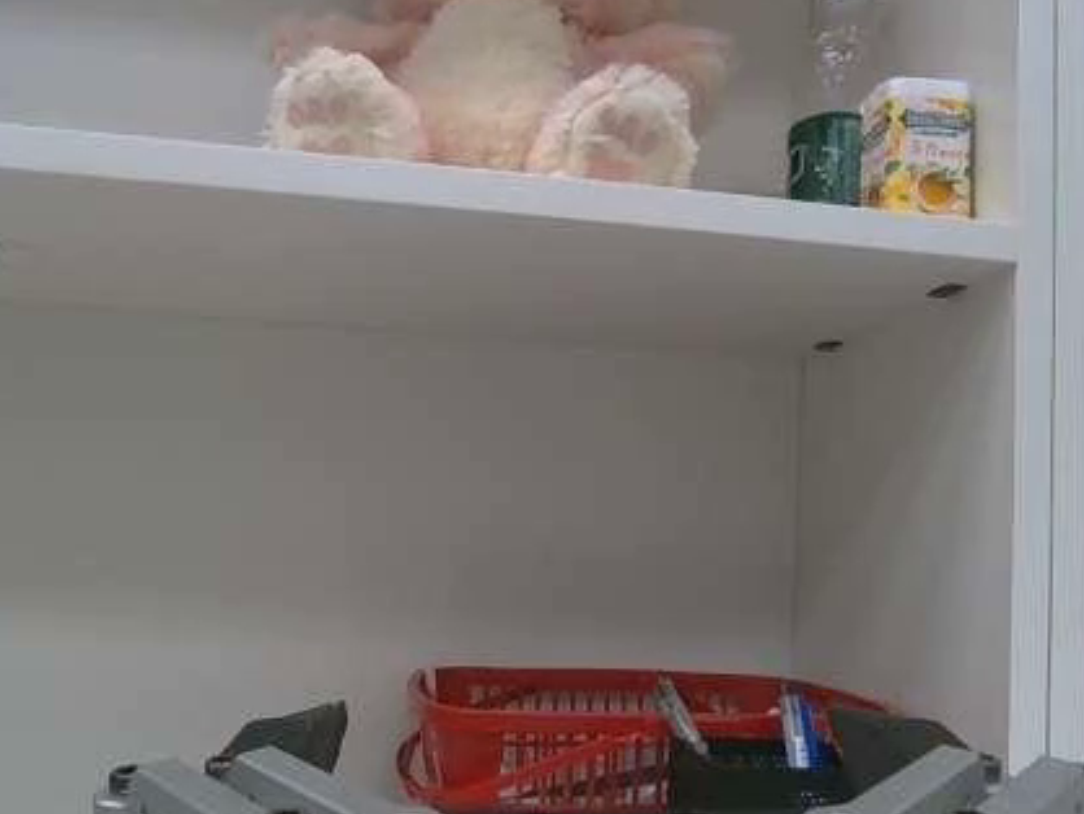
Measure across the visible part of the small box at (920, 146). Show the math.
Real span ≈ 4.9 cm
Edge pixels: (863, 145), (970, 148)
Span in pixels = √((970 - 863)² + (148 - 145)²) = 107 px
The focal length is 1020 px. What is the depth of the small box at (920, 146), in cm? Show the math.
Depth = focal length × real span / span in pixels = 1020 × 4.9 / 107 = 46.7 cm
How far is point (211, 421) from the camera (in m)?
0.62
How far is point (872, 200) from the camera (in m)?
0.50
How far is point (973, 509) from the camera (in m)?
0.47
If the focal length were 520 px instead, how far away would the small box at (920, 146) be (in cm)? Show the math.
Depth = focal length × real span / span in pixels = 520 × 4.9 / 107 = 23.8 cm
